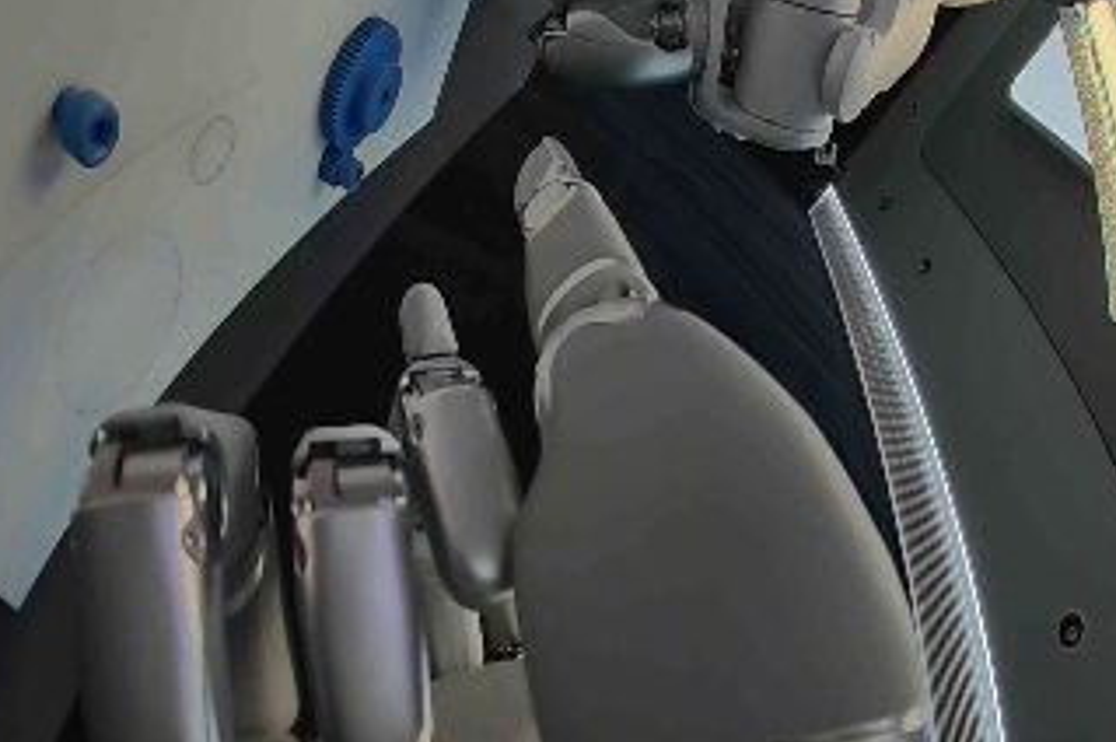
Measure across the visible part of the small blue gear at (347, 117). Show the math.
Physical size ≈ 7.8 cm
Edge pixels: (318, 178), (391, 26)
Apparent size = √((391 - 318)² + (178 - 26)²) = 169 px
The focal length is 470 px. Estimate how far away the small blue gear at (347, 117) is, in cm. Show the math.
Distance from the camera = focal length · physical size / apparent size = 470 · 7.8 / 169 = 21.7 cm
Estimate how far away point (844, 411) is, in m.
1.50
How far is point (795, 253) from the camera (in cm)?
188.6
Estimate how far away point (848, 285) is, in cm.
199.0
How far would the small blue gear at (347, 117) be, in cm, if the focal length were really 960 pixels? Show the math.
Distance from the camera = focal length · physical size / apparent size = 960 · 7.8 / 169 = 44.3 cm
